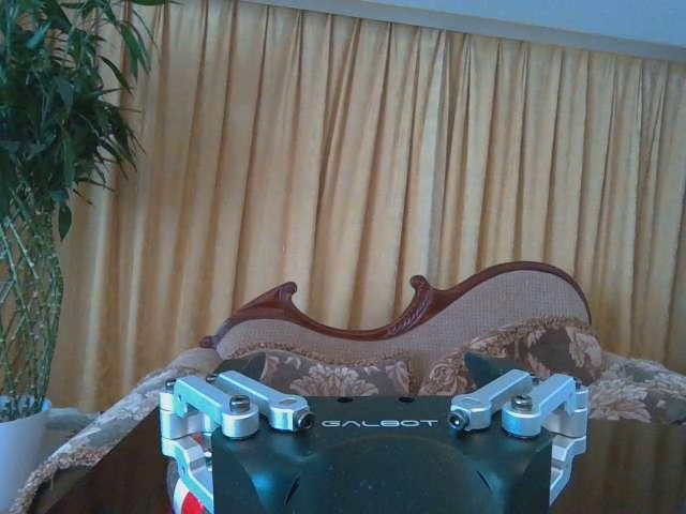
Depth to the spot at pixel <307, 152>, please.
~2.298m

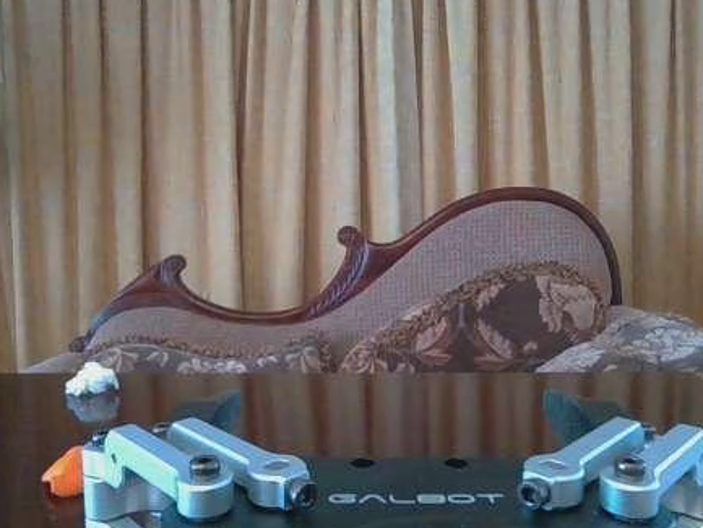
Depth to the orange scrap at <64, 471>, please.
~0.470m

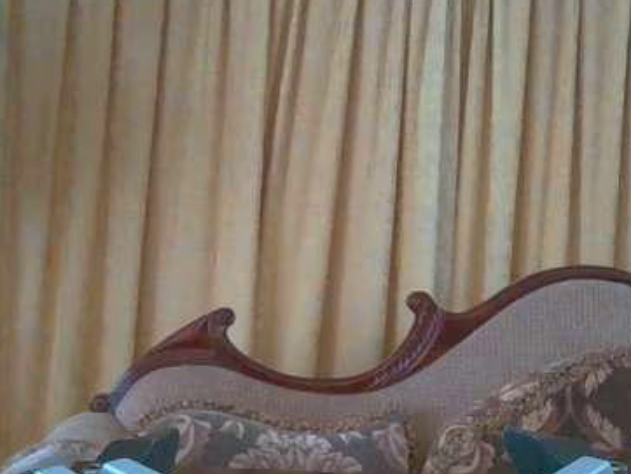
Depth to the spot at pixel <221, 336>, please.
~1.902m

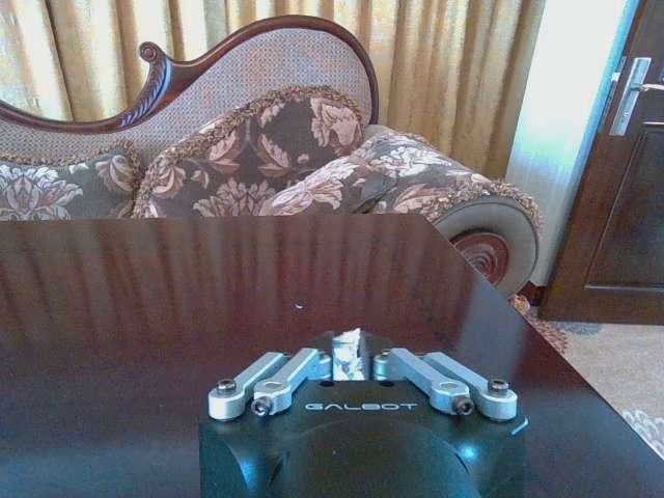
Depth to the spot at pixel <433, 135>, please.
~2.192m

